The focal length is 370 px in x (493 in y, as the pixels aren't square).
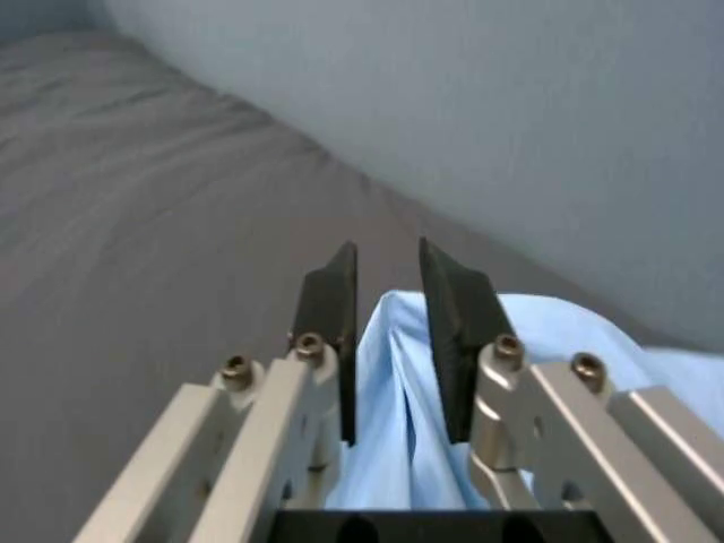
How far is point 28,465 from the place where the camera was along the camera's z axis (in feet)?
0.883

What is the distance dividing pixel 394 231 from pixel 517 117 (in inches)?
6.65

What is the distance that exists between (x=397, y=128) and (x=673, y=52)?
290 mm

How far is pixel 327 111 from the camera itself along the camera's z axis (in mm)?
567

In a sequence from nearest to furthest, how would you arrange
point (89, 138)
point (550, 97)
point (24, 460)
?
point (24, 460)
point (550, 97)
point (89, 138)

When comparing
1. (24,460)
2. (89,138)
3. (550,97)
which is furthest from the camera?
(89,138)

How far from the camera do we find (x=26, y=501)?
0.256 m

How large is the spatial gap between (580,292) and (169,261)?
46.7cm

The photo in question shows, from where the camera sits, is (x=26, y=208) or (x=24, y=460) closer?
(x=24, y=460)

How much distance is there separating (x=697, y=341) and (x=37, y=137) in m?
0.867

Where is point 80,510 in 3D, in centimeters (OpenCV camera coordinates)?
(-19.4, 12.4, 25.3)

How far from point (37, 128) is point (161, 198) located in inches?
10.68

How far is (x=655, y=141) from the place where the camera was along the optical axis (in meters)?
0.337

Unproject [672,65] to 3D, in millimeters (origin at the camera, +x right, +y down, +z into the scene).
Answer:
(268, -134, 310)

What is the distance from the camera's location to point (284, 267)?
402mm

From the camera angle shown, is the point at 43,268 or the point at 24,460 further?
the point at 43,268

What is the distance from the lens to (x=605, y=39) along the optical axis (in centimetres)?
33.0

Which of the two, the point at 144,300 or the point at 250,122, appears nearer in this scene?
the point at 144,300

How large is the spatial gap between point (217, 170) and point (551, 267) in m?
0.447

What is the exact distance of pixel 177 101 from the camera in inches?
25.30

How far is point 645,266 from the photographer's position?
1.254 feet

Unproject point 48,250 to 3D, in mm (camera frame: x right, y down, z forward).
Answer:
(-343, -19, 400)

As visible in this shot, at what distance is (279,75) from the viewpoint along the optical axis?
23.52 inches
